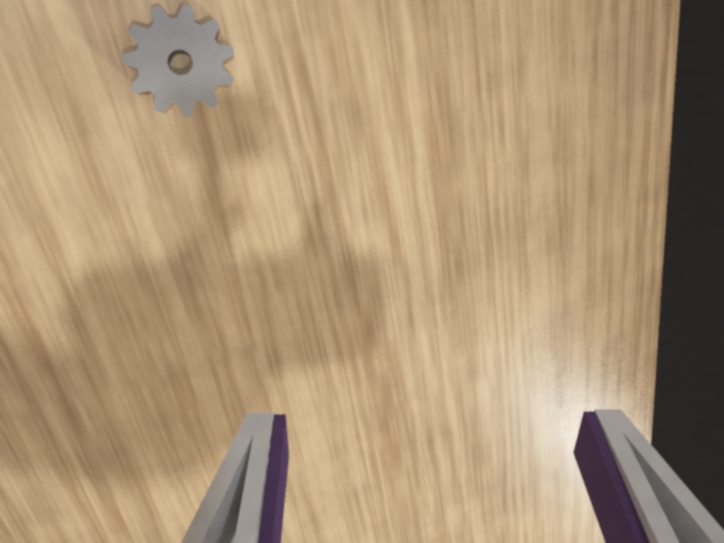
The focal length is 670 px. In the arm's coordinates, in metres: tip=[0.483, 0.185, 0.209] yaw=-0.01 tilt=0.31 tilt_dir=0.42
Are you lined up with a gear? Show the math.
Gear: pixel (171, 77)
Where the gripper would land: (210, 67)
Offset right in the image ~ -0.020 m
Offset up in the image ~ -0.003 m
Image right, in the arm's axes = (cos(yaw), sin(yaw)) = (cos(-0.01), sin(-0.01)) = (1.000, -0.010)
Image up, in the arm's axes = (-sin(yaw), cos(yaw)) = (0.010, 1.000)
Move = offset right * image right + offset up * image up = -0.020 * (1.000, -0.010) + (-0.003) * (0.010, 1.000) = (-0.020, -0.003) m
New position = tip + move = (0.483, 0.185) + (-0.020, -0.003) = (0.463, 0.182) m
Distance to move = sqrt((-0.020)**2 + (-0.003)**2) = 0.02022 m
Lined up (within 0.02 m)? 0.02022 >= 0.02, so no
